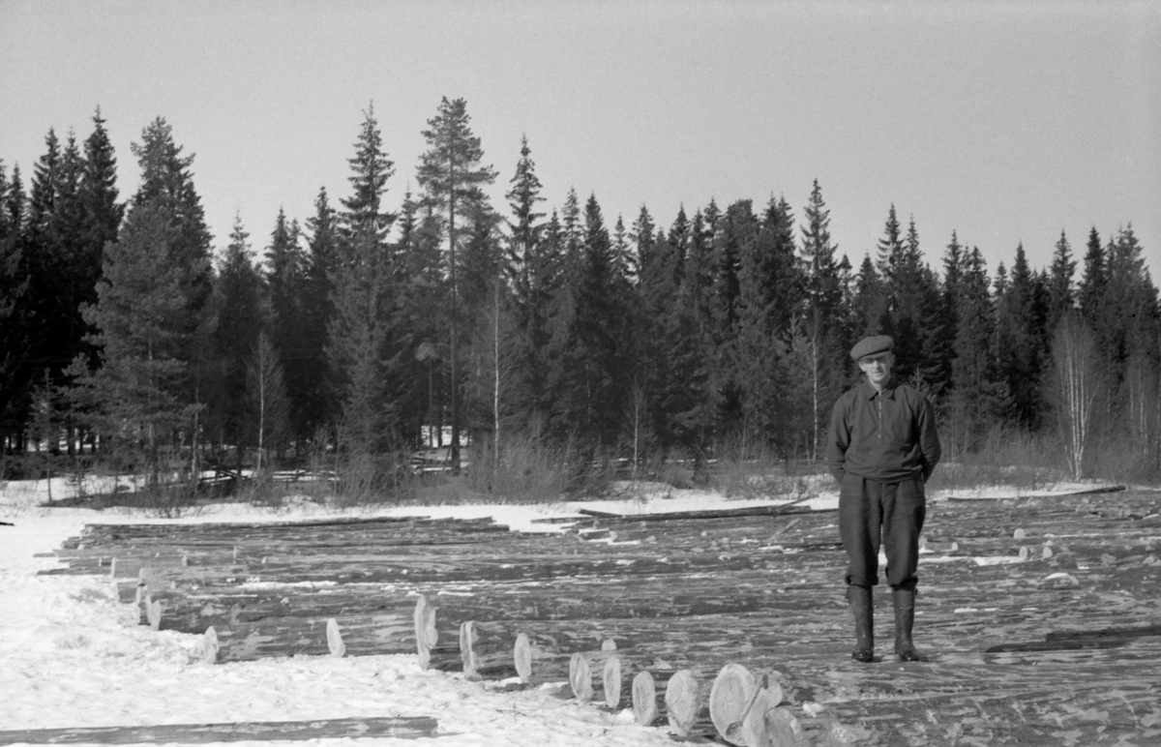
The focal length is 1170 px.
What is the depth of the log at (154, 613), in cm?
985.2
